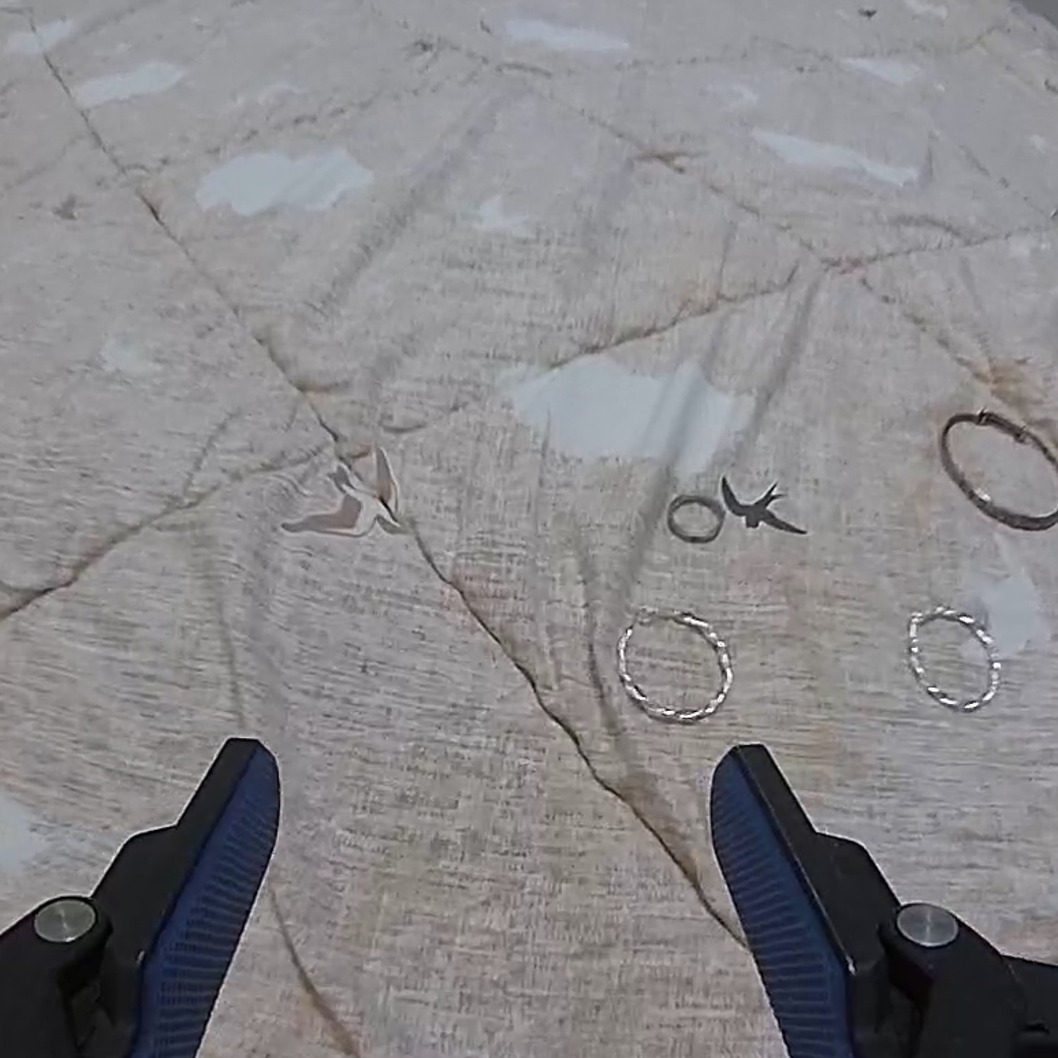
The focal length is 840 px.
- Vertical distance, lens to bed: 0.235 metres
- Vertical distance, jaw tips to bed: 0.109 metres
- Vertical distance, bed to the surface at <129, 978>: 0.154 metres
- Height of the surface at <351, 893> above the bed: 0.000 metres
